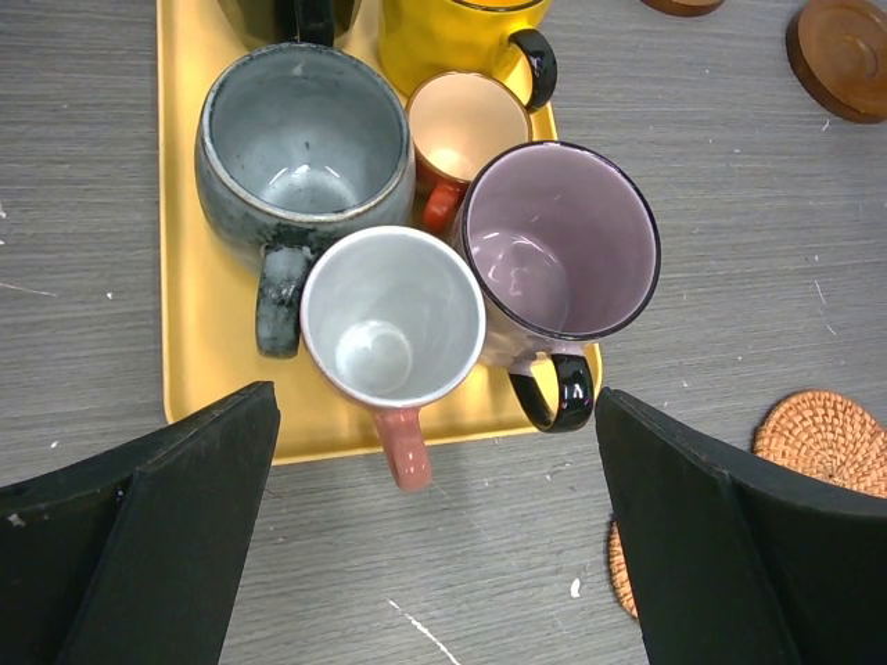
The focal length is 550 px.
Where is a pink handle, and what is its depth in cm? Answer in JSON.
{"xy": [398, 428], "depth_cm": 20.6}
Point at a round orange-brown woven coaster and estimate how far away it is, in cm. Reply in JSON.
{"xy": [818, 432], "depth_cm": 32.7}
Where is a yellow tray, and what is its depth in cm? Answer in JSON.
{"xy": [211, 356], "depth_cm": 26.4}
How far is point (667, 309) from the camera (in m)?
0.33
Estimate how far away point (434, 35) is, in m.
0.26
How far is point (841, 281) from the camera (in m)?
0.37
